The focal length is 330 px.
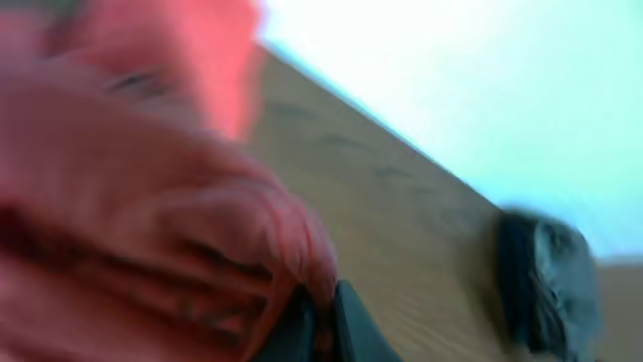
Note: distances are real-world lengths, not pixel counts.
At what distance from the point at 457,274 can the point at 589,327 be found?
1.167ft

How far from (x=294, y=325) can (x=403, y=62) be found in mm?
460

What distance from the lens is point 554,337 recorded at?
1.998 ft

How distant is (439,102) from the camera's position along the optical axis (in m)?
0.523

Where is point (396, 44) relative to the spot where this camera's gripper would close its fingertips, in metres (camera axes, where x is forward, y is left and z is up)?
(0.345, -0.099, 0.219)

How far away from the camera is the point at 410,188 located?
0.601 meters

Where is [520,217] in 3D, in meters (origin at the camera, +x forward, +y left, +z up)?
(0.735, -0.446, -0.082)

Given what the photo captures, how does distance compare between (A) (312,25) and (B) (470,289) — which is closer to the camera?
(A) (312,25)

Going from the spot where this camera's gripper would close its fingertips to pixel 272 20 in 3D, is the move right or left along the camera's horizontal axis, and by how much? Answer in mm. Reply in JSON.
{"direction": "left", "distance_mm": 68}

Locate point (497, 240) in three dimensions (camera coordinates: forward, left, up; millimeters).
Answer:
(727, -389, -133)

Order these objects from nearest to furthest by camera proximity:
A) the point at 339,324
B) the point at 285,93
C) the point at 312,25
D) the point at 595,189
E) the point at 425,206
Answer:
the point at 339,324 < the point at 312,25 < the point at 285,93 < the point at 425,206 < the point at 595,189

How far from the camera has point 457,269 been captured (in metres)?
0.622

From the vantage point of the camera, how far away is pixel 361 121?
0.567 m

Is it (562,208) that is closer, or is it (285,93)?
(285,93)

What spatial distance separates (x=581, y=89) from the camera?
1.519 ft

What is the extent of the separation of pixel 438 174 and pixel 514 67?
0.274 metres

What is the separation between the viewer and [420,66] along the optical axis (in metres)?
0.468

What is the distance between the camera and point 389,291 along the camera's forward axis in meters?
0.493

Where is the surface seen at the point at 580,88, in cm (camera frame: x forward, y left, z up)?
(46.1, -36.6, 13.2)

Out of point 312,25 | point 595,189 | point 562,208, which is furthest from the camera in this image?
point 562,208

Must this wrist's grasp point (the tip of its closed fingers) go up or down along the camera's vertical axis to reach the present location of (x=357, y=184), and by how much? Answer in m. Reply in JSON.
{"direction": "up", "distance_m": 0.029}

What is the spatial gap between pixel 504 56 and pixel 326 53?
24.3 centimetres

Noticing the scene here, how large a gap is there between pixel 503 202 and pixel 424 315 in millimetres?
416

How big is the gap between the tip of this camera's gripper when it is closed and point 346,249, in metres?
0.374

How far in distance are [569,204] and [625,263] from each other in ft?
1.212

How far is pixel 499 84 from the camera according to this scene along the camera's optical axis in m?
0.476

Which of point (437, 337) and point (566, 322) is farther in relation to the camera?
point (566, 322)
